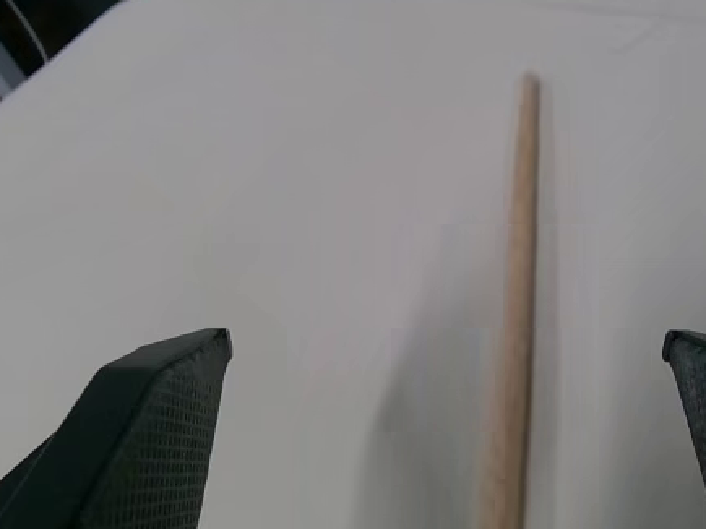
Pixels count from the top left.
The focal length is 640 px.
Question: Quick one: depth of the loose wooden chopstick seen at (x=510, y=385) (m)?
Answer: 0.138 meters.

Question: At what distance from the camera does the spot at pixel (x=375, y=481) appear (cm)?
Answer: 13.1 centimeters.

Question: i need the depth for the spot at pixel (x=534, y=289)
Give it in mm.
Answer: 153 millimeters.

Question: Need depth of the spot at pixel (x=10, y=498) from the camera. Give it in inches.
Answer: 2.4 inches.

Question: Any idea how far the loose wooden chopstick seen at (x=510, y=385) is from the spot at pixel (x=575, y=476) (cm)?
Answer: 2.5 centimeters.

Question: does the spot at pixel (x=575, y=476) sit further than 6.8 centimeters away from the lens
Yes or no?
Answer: Yes.

